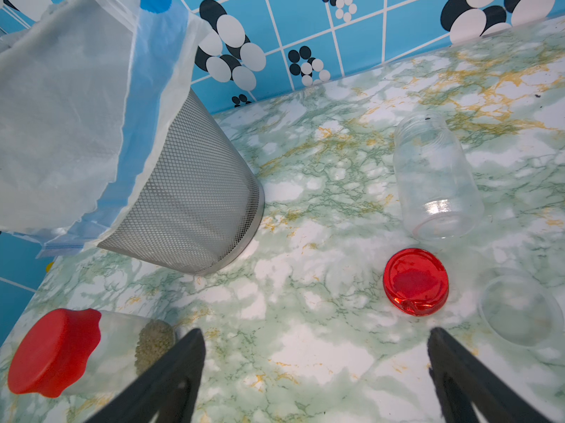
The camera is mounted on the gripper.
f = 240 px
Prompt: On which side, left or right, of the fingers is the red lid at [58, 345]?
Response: Left.

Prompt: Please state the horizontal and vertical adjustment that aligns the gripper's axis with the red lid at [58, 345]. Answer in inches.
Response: 8.9 inches left, then 4.3 inches down.

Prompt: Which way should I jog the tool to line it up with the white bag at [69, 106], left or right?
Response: Left.

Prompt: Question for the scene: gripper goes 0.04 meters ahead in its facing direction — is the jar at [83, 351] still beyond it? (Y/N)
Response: Y.

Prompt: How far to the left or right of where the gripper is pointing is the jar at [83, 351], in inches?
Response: 8.5 inches left.

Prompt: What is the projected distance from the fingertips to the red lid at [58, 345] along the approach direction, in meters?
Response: 0.072 meters.

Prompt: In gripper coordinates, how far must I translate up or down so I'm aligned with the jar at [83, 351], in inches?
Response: 5.0 inches down.

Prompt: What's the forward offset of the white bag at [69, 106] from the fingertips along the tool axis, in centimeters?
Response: 9.1 centimeters.

